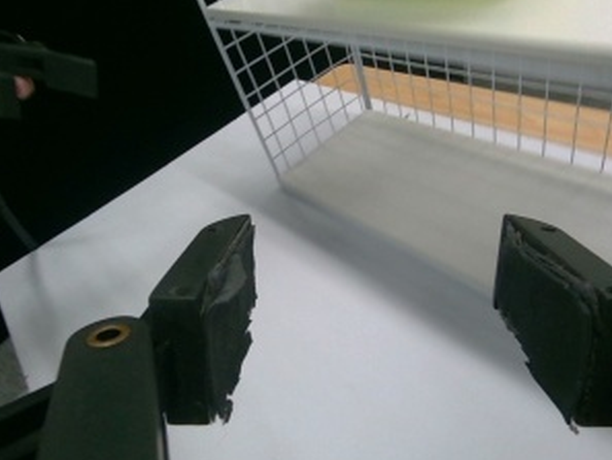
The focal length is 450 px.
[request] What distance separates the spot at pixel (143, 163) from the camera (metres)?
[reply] About 1.266 meters.
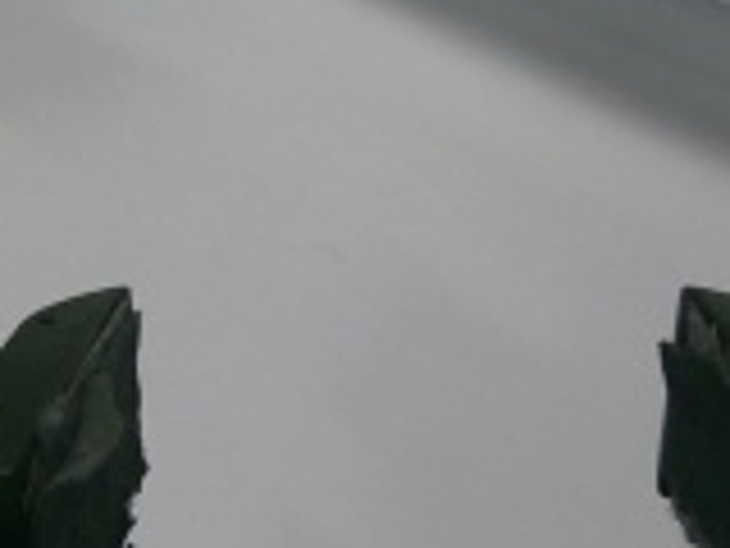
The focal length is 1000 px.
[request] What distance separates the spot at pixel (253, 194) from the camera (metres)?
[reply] About 0.270 meters.
